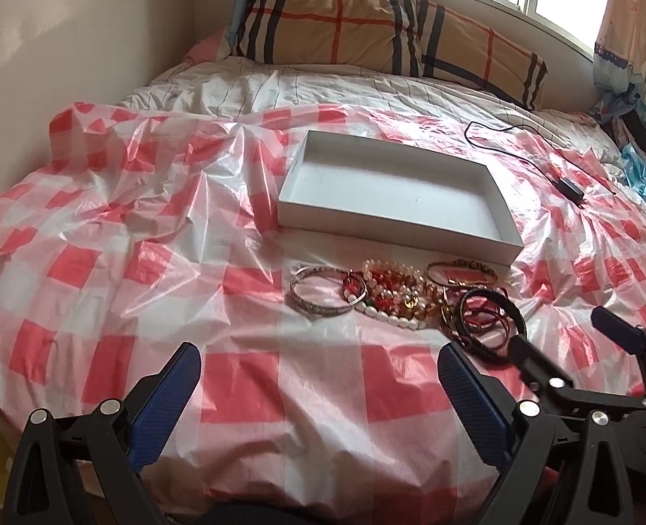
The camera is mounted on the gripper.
Operator: Check which of the surface at (321, 79) and the surface at (351, 368) is farther from the camera.
Robot: the surface at (321, 79)
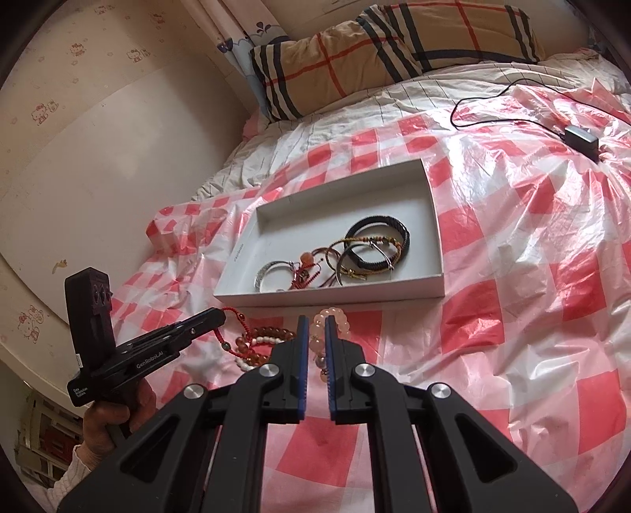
Operator: Check which of the surface at (407, 351) and the surface at (172, 113) is farther from the camera.
Robot: the surface at (172, 113)
